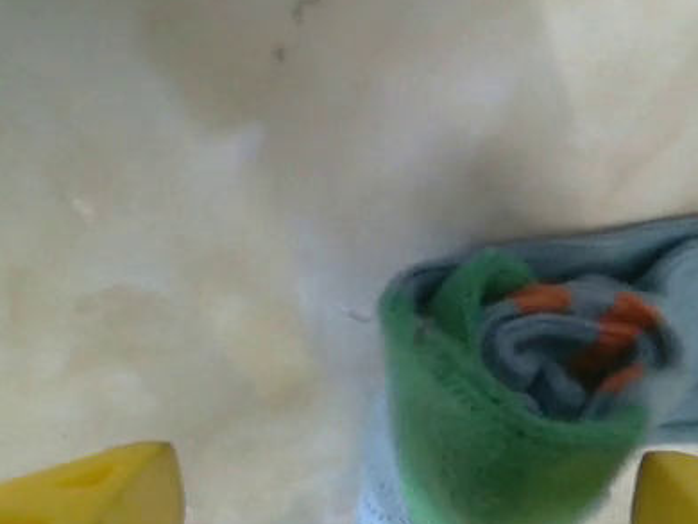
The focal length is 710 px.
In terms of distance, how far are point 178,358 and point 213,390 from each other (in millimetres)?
12

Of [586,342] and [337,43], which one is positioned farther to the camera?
[586,342]

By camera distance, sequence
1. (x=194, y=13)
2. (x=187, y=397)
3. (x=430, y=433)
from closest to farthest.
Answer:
(x=194, y=13)
(x=430, y=433)
(x=187, y=397)

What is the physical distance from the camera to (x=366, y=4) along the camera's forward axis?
0.253 ft

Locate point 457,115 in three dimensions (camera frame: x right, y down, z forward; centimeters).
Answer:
(1.5, -2.0, 9.5)

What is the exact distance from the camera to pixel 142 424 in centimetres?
11.6

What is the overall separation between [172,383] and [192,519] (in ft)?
0.16

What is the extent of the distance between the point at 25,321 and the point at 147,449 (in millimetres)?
22

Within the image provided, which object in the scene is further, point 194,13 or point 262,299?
point 262,299

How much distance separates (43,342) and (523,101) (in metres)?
0.07

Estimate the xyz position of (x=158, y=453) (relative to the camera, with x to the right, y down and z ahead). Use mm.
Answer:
(-23, 24, 90)

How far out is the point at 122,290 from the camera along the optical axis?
9.4cm

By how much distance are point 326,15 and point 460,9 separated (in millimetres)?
17

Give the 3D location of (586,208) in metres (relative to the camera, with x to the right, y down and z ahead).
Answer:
(0.043, -0.010, 0.124)

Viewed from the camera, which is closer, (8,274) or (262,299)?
(8,274)

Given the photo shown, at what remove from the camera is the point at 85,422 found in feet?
0.36

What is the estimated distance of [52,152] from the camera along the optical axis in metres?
0.08

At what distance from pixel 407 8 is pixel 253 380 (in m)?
0.07

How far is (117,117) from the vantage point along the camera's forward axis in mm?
75

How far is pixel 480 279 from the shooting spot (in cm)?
10.9

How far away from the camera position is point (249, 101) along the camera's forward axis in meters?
0.08

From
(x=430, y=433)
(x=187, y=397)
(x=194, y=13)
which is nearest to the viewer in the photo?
(x=194, y=13)

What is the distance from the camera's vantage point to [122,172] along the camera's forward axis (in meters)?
0.08
